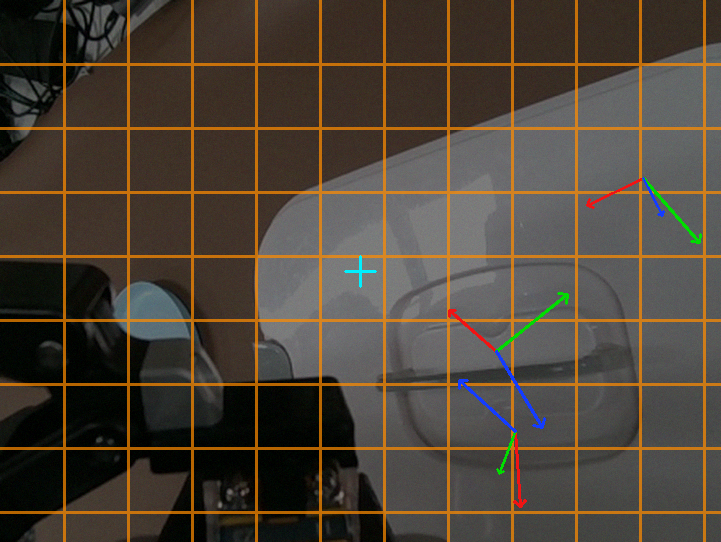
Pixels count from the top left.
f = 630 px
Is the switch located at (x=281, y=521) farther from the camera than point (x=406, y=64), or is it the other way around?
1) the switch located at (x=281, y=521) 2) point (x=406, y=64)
2

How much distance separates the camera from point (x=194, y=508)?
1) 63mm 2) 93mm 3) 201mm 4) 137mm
4

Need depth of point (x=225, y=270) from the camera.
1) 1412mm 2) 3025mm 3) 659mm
3

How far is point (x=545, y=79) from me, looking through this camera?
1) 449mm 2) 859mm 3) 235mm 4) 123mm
1

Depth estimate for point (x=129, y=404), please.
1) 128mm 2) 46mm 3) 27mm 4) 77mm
1

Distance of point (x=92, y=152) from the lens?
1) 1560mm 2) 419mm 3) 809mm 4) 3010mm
3

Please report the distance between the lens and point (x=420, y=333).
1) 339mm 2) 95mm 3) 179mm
1

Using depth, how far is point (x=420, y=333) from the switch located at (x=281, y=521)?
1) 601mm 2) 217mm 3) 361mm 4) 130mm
2

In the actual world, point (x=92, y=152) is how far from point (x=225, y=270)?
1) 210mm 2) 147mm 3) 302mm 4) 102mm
3

